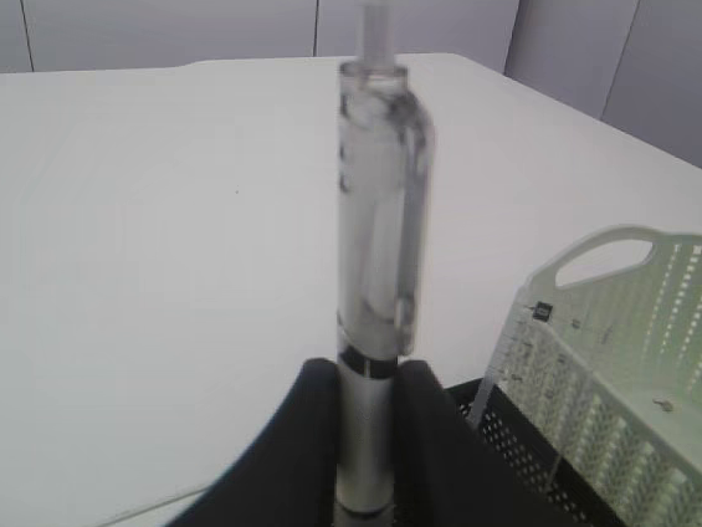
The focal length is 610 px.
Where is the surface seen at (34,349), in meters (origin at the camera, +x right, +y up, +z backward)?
(-0.165, -0.045, -0.324)

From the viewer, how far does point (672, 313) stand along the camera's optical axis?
327mm

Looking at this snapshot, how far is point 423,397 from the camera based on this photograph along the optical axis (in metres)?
0.10

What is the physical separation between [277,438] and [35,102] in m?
0.63

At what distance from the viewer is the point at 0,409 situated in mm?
290

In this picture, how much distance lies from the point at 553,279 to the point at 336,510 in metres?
0.19

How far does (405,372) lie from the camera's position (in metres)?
0.11

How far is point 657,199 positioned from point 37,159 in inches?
21.35

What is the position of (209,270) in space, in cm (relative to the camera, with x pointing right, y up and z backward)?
(-9.2, -0.4, -39.8)

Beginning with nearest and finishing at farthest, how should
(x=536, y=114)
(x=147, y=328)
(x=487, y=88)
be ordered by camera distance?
(x=147, y=328)
(x=536, y=114)
(x=487, y=88)

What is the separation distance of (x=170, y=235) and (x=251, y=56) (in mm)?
579

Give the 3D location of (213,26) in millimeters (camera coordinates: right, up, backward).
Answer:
(-198, 340, -874)

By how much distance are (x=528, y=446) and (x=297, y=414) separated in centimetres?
9.4

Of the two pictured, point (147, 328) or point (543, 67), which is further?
point (543, 67)

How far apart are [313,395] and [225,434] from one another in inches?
8.02

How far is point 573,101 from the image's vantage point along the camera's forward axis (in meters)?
1.10

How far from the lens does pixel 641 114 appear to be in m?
0.98

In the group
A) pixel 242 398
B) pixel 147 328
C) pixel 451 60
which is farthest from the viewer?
pixel 451 60

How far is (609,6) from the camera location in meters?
1.00

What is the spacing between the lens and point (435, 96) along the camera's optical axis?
759 millimetres

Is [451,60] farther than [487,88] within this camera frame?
Yes

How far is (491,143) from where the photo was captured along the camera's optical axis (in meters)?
0.64

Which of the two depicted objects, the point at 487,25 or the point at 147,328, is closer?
the point at 147,328
